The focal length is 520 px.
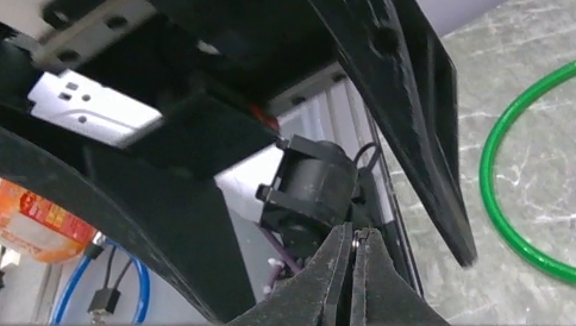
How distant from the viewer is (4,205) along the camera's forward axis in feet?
2.501

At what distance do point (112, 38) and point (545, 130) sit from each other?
1.419 feet

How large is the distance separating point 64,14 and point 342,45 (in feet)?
0.265

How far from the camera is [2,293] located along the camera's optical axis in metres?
2.658

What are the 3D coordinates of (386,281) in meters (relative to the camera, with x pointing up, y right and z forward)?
(-0.023, 0.019, 0.097)

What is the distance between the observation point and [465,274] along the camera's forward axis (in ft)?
1.448

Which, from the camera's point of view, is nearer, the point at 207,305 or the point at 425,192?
the point at 425,192

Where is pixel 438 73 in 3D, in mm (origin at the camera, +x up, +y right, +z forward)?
(34, 57, 188)

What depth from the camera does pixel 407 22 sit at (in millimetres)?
165

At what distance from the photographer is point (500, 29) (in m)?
0.594

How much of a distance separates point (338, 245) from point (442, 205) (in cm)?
4.7

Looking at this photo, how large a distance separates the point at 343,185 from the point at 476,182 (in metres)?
0.147

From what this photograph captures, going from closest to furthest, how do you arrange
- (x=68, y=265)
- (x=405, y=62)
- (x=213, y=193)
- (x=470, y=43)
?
(x=405, y=62)
(x=213, y=193)
(x=470, y=43)
(x=68, y=265)

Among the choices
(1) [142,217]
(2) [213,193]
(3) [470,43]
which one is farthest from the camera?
(3) [470,43]

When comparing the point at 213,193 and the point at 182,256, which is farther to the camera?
the point at 213,193

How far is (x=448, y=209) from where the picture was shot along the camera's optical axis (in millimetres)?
156

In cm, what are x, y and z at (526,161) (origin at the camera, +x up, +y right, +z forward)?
(0.2, 23.0, 46.8)

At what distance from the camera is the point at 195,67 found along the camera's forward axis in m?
0.187

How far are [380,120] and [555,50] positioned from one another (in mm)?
468

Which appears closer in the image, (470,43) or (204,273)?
(204,273)

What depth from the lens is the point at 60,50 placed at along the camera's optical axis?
0.542ft

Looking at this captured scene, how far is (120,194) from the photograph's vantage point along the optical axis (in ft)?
0.609

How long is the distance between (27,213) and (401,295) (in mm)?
780
